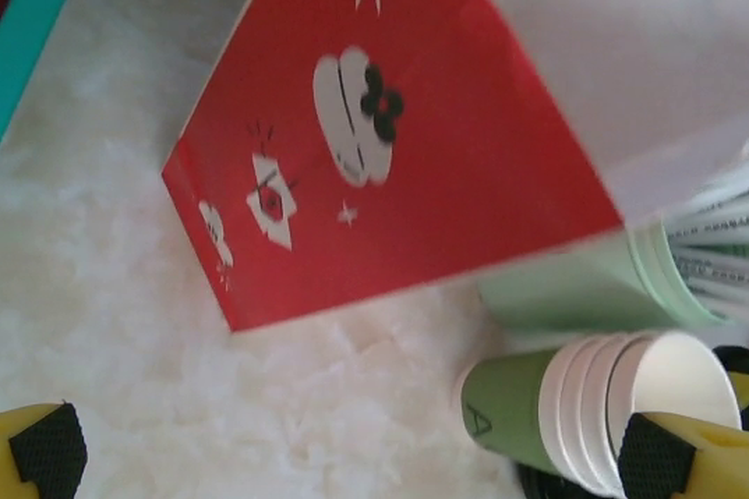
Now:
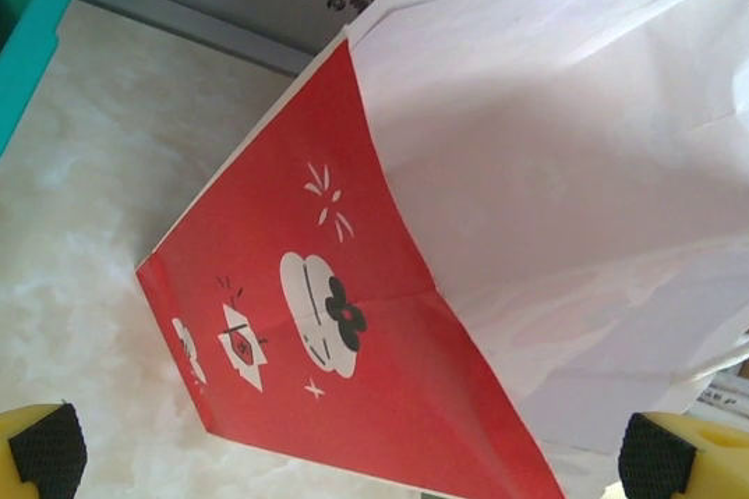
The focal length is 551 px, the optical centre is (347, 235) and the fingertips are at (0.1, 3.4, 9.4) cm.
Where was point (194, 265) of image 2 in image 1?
[223, 125]
